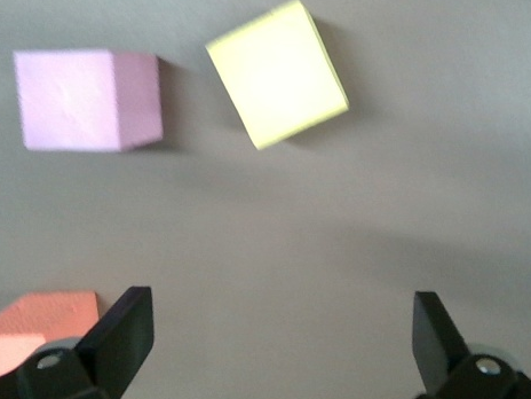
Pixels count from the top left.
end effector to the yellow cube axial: 9.6 cm.
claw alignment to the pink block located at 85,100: Left by 12.6 cm and up by 8.0 cm.
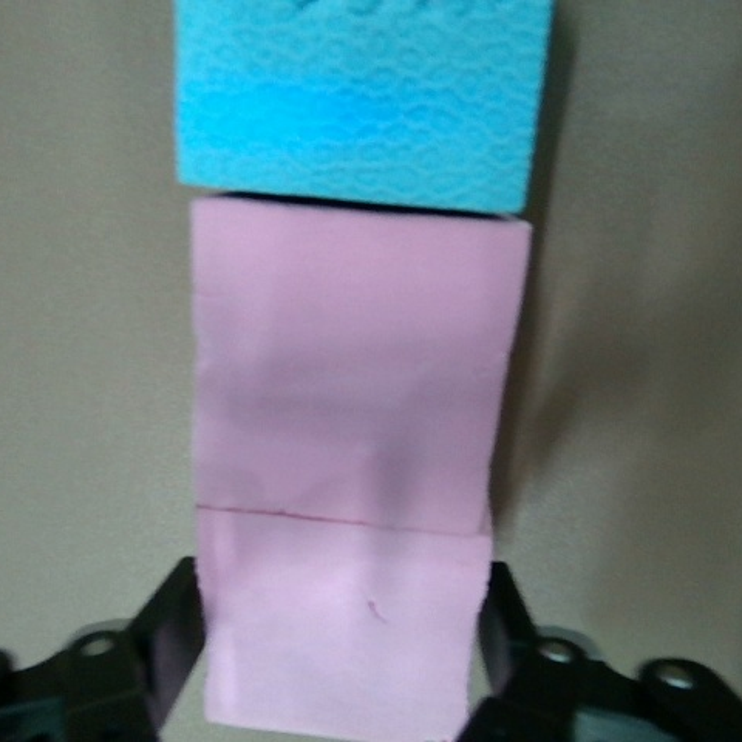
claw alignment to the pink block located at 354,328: Right by 0.5 cm and up by 7.6 cm.
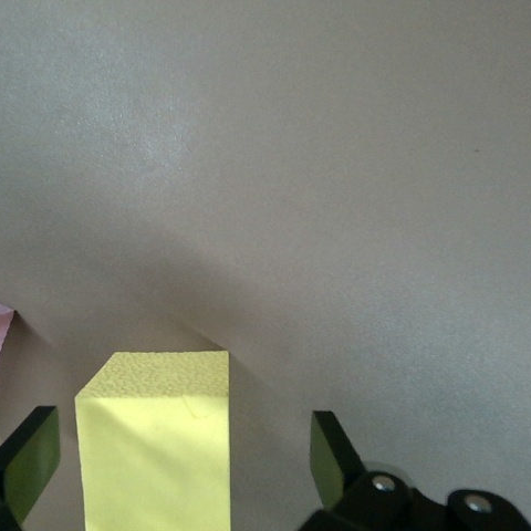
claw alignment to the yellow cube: Left by 1.2 cm and up by 0.8 cm.
